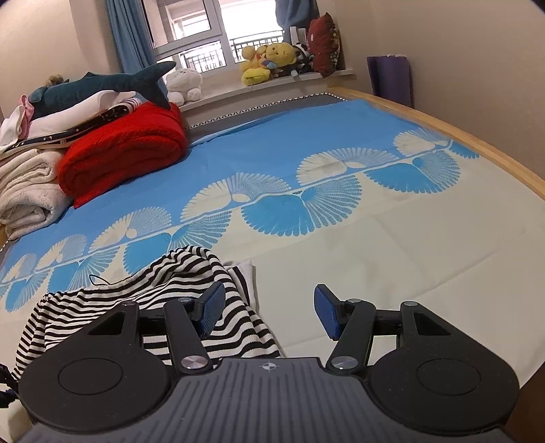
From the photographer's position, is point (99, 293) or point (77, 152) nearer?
point (99, 293)

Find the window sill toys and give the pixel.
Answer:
(269,60)

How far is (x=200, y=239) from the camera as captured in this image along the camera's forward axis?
0.49m

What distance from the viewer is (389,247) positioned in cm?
36.5

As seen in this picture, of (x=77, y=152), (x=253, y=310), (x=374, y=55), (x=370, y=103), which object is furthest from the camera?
(x=374, y=55)

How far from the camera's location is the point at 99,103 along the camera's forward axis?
742 mm

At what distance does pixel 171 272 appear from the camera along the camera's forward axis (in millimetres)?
337

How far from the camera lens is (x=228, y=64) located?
1801 millimetres

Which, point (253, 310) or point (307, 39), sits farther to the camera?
point (307, 39)

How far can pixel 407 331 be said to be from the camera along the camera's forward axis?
6.7cm

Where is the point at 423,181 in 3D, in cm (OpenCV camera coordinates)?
(32.8, -10.3, 47.3)

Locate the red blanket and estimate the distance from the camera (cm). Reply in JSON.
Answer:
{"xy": [126, 150], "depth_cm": 79.3}

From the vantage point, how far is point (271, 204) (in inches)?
20.83

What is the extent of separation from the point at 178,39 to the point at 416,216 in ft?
7.16

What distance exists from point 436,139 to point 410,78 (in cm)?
67.7

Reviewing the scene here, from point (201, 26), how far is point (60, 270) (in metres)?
2.08

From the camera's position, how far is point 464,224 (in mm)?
355

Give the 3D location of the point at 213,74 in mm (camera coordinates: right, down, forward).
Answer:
(-423, -1124, 1570)

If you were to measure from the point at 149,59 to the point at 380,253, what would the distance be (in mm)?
2015
